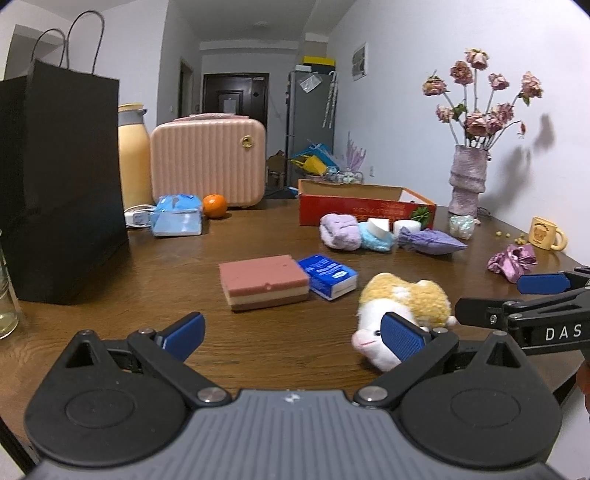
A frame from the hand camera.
**Is it the case that the surface at column 367, row 130 lies farther from the camera than the surface at column 466, row 131?**
Yes.

**Is it the case that the surface at column 423, row 109 is closer to the camera than the surface at column 353, row 176?**
Yes.

**Compute the depth of the surface at column 284, row 19 in camera coordinates. [metres]**
It's about 2.87 meters away.

**the depth at the surface at column 163, row 163 in metres?**
Estimated at 0.62 meters.

**Under 1.2 meters from the camera, the surface at column 297, row 117?**
No.

**In three-dimensional space, how far apart are the surface at column 367, row 130 and the surface at column 284, row 19 in metres?**
Around 2.40 meters.

**dist the surface at column 466, row 131 to the surface at column 163, row 163 in metres?**
That's roughly 0.89 meters.

**I need the actual distance from the surface at column 423, row 109 to the surface at column 297, row 117, not the on-screen one. [metres]**
Around 1.96 meters, point to point.

